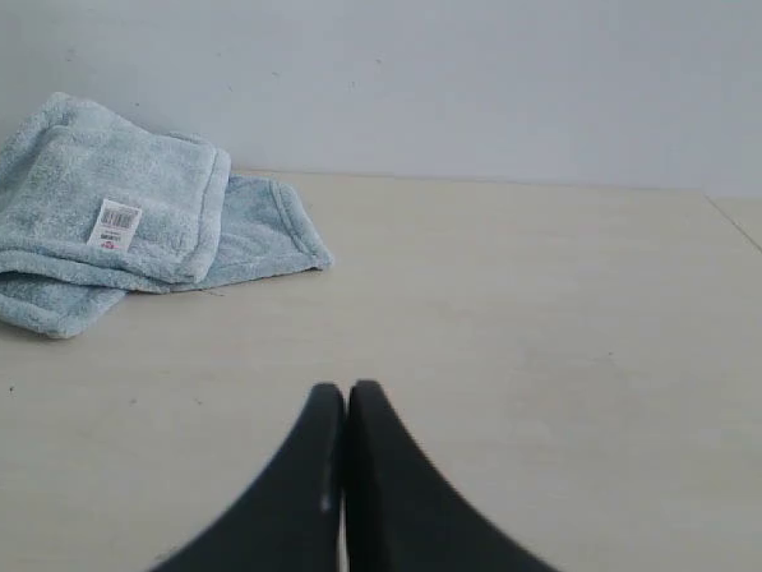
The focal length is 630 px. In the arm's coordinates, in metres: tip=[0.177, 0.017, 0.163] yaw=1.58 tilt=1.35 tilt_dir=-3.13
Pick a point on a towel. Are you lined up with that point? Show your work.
Towel: at (86, 183)
Where the gripper would land, going straight down: below the image
Gap right in the image ≈ -0.200 m
Gap up in the image ≈ 0.363 m
Image right, in the arm's axes = (cos(yaw), sin(yaw)) = (cos(1.58), sin(1.58)) = (-0.009, 1.000)
Image up, in the arm's axes = (-sin(yaw), cos(yaw)) = (-1.000, -0.009)
Move = gap right · image right + gap up · image up = -0.200 · (-0.009, 1.000) + 0.363 · (-1.000, -0.009) = (-0.361, -0.203) m
New position = tip + move = (0.177, 0.017) + (-0.361, -0.203) = (-0.184, -0.186) m
Length of the move = √((-0.361)² + (-0.203)²) = 0.414 m
Lined up (within 0.02 m)? 0.414 ≥ 0.02, so no
